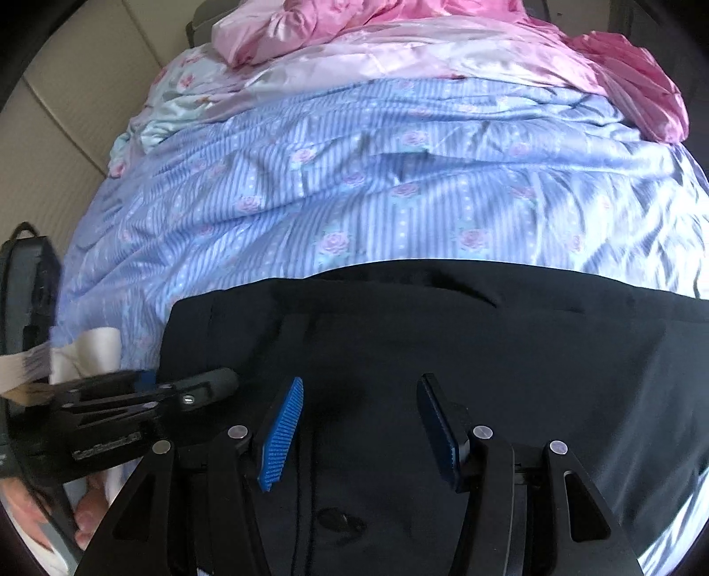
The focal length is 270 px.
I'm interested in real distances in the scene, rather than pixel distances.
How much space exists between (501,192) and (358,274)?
0.457 feet

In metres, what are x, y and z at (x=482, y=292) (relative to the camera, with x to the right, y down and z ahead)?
(0.078, -0.007, 0.159)

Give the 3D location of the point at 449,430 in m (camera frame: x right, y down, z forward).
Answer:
(0.029, 0.040, 0.076)

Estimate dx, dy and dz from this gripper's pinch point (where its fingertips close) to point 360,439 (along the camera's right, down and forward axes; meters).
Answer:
(0.000, 0.037, 0.006)

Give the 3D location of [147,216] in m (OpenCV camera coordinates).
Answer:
(-0.256, -0.107, 0.247)

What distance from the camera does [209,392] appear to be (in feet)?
0.431

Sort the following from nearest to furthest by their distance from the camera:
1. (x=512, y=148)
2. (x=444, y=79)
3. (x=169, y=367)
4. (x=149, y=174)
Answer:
1. (x=169, y=367)
2. (x=512, y=148)
3. (x=444, y=79)
4. (x=149, y=174)

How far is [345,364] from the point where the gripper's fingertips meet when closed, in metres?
0.027

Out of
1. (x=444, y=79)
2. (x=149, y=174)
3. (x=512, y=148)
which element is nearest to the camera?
(x=512, y=148)

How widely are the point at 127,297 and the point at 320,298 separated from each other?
0.801ft

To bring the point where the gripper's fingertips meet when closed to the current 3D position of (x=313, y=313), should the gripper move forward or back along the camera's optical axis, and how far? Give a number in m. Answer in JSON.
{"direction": "forward", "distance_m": 0.045}

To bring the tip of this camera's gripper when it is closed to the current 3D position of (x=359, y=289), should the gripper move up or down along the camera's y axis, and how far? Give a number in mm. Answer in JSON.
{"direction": "up", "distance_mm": 45}

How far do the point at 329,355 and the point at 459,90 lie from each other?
324 mm

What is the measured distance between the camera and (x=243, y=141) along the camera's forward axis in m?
0.247

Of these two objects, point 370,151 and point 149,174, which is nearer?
point 370,151

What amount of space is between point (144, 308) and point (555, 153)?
1.471 feet

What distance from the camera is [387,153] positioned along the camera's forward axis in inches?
8.23

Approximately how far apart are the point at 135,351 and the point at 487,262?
1.090 feet

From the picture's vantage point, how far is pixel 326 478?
0.409 feet

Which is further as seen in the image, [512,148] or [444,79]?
[444,79]

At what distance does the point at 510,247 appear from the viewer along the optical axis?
17.7 centimetres

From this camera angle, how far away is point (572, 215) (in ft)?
0.572

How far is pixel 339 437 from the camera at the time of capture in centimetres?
13.7

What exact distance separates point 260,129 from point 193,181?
0.095 metres

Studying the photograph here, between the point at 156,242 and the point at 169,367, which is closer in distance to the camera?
the point at 169,367

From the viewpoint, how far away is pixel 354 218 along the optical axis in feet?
0.664

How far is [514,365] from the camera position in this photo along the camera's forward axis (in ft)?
0.457
